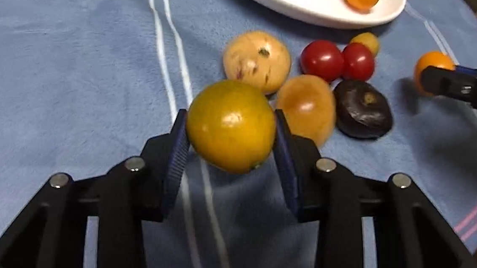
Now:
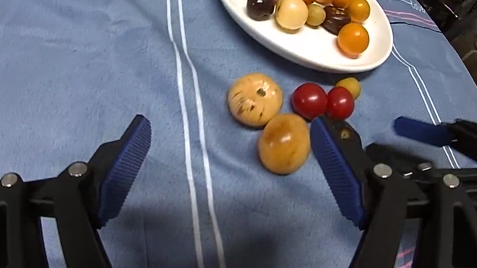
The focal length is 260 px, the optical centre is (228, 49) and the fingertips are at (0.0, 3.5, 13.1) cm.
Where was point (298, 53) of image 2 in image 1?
[302, 6]
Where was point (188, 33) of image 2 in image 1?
out of view
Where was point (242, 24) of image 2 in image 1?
out of view
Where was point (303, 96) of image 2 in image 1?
[314, 55]
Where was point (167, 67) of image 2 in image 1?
[145, 36]
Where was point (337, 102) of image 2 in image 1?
[355, 61]
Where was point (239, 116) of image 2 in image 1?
[239, 81]
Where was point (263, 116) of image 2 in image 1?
[270, 80]
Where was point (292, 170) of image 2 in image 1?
[322, 141]
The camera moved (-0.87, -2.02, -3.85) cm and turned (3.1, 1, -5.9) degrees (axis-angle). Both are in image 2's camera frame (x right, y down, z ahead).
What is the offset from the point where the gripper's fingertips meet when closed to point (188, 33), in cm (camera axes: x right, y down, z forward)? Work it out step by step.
Same point in image 1: out of view, so can't triangulate
Depth ≈ 26.5 cm
Right of the camera = (x - centre x) * depth / focal length = (188 - 228) * 26.5 / 260 = -4.1 cm
Down from the camera = (y - centre y) * depth / focal length = (33 - 49) * 26.5 / 260 = -1.6 cm
From the fingertips = (right, down, depth) - fingertips = (-4.1, -1.6, 26.5) - (0.0, 3.5, 13.1) = (-4.1, -5.1, 13.4) cm
Between the fingers? no
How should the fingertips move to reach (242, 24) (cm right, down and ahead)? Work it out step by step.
Same point in image 1: out of view, so can't triangulate
Depth ≈ 24.7 cm
Right of the camera = (x - centre x) * depth / focal length = (242 - 228) * 24.7 / 260 = 1.3 cm
Down from the camera = (y - centre y) * depth / focal length = (24 - 49) * 24.7 / 260 = -2.4 cm
From the fingertips = (right, down, depth) - fingertips = (1.3, -2.4, 24.7) - (0.0, 3.5, 13.1) = (1.3, -5.9, 11.6) cm
Between the fingers? no
